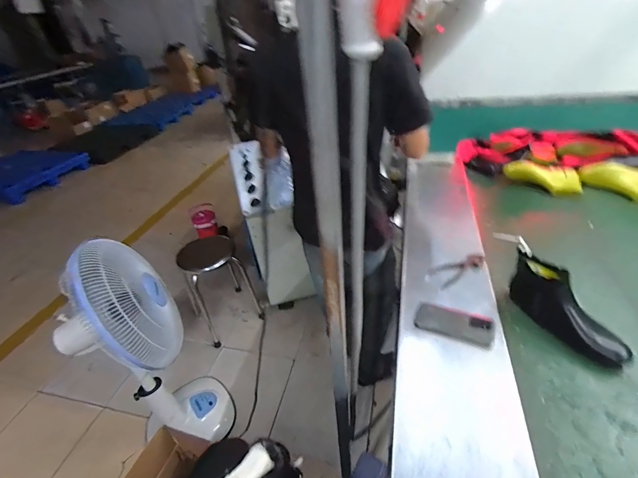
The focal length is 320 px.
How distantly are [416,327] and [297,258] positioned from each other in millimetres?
990

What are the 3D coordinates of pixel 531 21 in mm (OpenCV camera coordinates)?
(839, -858, 1271)

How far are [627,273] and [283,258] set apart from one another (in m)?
1.305

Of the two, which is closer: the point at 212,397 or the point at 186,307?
the point at 212,397

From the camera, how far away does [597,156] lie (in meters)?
1.406

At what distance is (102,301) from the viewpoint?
2.937 feet

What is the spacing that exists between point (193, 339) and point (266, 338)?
40.1 cm

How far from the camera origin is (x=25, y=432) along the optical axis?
1.463m

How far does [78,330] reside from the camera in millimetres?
917

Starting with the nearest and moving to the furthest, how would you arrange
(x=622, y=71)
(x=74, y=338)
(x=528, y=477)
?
(x=528, y=477), (x=74, y=338), (x=622, y=71)

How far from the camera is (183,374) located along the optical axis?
1.617m

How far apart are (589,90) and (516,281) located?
1.076m

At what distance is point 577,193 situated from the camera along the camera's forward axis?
121.1 centimetres

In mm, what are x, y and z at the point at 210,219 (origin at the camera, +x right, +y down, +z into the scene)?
(-803, -148, 2390)

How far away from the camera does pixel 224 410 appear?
4.646ft

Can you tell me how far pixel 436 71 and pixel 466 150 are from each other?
0.392m

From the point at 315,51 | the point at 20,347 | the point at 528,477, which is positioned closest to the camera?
the point at 315,51

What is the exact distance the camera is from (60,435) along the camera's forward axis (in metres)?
1.440

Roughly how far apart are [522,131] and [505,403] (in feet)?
4.356

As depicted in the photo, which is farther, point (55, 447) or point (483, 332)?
point (55, 447)

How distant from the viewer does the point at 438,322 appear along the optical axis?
0.774 metres

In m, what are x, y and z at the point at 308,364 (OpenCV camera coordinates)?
(-0.053, 0.607, 1.557)

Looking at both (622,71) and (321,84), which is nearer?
(321,84)
